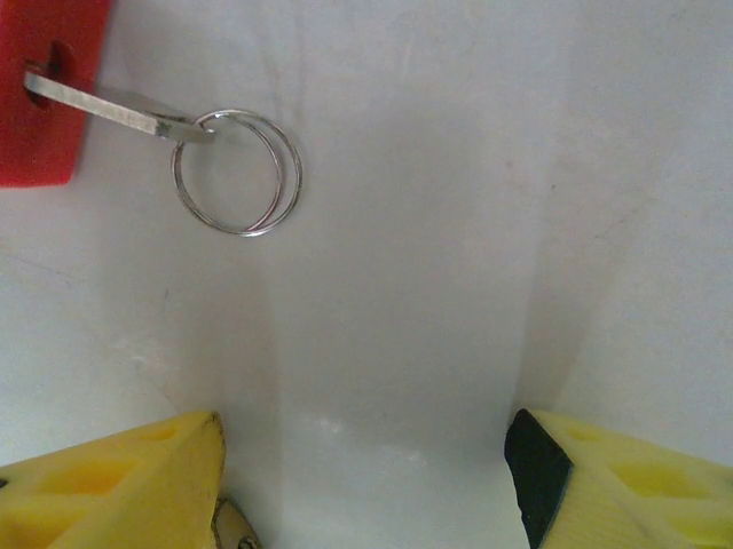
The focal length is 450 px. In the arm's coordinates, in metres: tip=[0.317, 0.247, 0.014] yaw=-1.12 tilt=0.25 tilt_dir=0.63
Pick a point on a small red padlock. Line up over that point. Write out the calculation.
Small red padlock: pixel (40, 143)
Going straight down, the gripper lands at: (370, 433)
Gap right in the picture: about -0.056 m
Gap up in the picture: about 0.058 m
Picture right, in the arm's axes = (cos(yaw), sin(yaw)) = (cos(-1.12), sin(-1.12)) = (0.436, -0.900)
Picture up, in the arm's axes = (-sin(yaw), cos(yaw)) = (0.900, 0.436)
Move = gap right * picture right + gap up * picture up = -0.056 * (0.436, -0.900) + 0.058 * (0.900, 0.436) = (0.028, 0.076) m
Goal = tip + move = (0.317, 0.247) + (0.028, 0.076) = (0.345, 0.323) m
Length of the move = sqrt(0.028^2 + 0.076^2) = 0.081 m
Lined up already (within 0.02 m)? 0.081 >= 0.02, so no
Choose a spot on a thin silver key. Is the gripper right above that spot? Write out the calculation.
Thin silver key: pixel (110, 110)
Going straight down, the gripper lands at: (370, 433)
Gap right in the picture: about -0.039 m
Gap up in the picture: about 0.062 m
Picture right, in the arm's axes = (cos(yaw), sin(yaw)) = (cos(-1.12), sin(-1.12)) = (0.436, -0.900)
Picture up, in the arm's axes = (-sin(yaw), cos(yaw)) = (0.900, 0.436)
Move = gap right * picture right + gap up * picture up = -0.039 * (0.436, -0.900) + 0.062 * (0.900, 0.436) = (0.039, 0.062) m
Goal = tip + move = (0.317, 0.247) + (0.039, 0.062) = (0.356, 0.309) m
Length of the move = sqrt(0.039^2 + 0.062^2) = 0.073 m
Lined up (within 0.02 m)? 0.073 >= 0.02, so no
